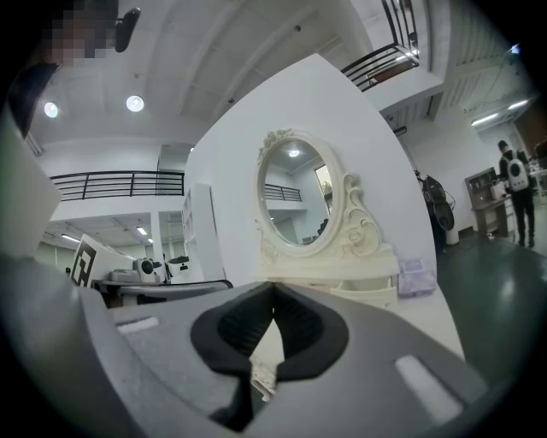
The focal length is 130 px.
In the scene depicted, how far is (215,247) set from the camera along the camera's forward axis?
1.38m

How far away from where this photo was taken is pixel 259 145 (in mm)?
827

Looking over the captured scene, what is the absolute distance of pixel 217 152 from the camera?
4.467 ft

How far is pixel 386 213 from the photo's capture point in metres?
0.37

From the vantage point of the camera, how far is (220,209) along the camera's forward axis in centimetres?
133.0

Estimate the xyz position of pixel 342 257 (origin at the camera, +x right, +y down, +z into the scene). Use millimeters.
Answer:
(270, 158, 473)

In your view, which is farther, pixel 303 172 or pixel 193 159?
pixel 193 159

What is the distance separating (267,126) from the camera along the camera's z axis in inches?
29.80

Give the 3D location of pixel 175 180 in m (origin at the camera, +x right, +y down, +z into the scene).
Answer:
(-2.872, -1.116, 3.106)

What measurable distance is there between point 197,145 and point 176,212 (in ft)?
5.97

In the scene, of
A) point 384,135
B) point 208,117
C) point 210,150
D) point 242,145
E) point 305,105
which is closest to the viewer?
point 384,135

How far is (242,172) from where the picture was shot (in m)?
0.98

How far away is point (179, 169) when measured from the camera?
145.55 inches

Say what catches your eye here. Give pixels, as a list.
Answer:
- small lilac box (416, 276)

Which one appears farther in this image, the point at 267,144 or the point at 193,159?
the point at 193,159

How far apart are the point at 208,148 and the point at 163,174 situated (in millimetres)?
2671

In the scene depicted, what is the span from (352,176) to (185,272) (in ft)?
9.44

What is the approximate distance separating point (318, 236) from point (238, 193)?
2.398ft
